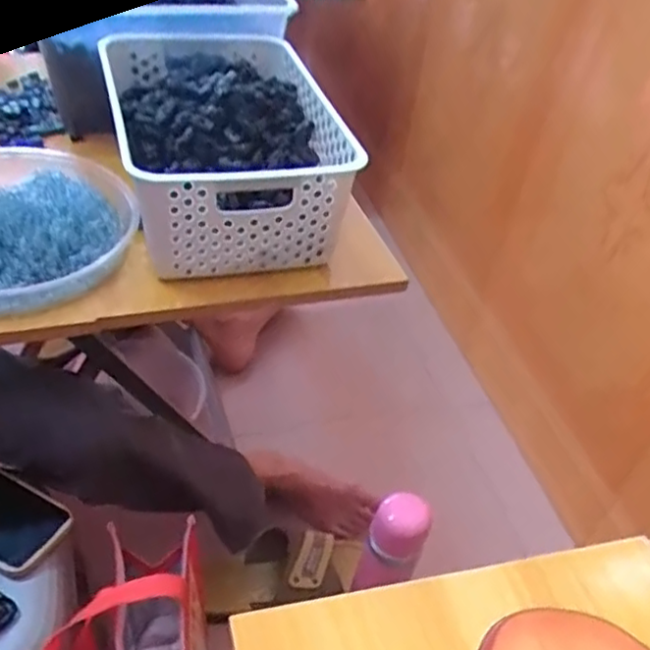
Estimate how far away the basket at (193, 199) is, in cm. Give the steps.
Edge pixels: (120, 157), (368, 158)
Real span: about 24.9 cm
Apparent span = sqrt((368 - 120)^2 + (158 - 157)^2) = 248 px
Focal length: about 670 px
Depth = focal length * real span / apparent span = 670 * 24.9 / 248 = 67.3 cm
